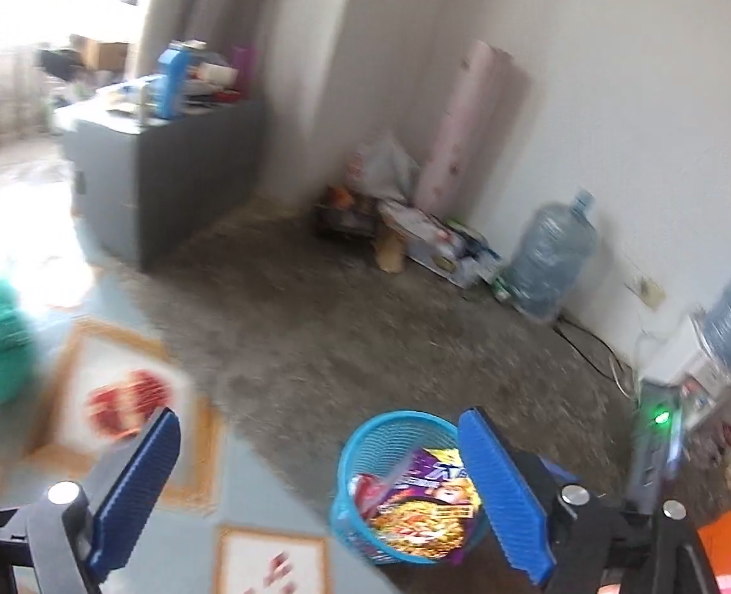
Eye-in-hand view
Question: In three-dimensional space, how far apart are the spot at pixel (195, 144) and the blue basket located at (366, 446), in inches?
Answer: The actual distance between the spot at pixel (195, 144) and the blue basket located at (366, 446) is close to 32.8 inches.

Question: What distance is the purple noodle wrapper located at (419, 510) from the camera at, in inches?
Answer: The distance between the lens and the purple noodle wrapper located at (419, 510) is 19.8 inches.

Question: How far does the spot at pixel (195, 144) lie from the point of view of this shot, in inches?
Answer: Relative to the camera, the spot at pixel (195, 144) sits at a depth of 35.4 inches.

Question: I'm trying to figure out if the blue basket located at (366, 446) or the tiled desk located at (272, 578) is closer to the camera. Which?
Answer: Out of the blue basket located at (366, 446) and the tiled desk located at (272, 578), closest to the camera is the tiled desk.

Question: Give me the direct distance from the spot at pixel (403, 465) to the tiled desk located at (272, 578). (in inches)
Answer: The vector from the spot at pixel (403, 465) to the tiled desk located at (272, 578) has a length of 18.7 inches.

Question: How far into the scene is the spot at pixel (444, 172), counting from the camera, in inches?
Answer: The spot at pixel (444, 172) sits 54.9 inches from the camera.

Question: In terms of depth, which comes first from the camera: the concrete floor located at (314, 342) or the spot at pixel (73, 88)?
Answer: Checking the concrete floor located at (314, 342) against the spot at pixel (73, 88), the one with less depth is the concrete floor located at (314, 342).

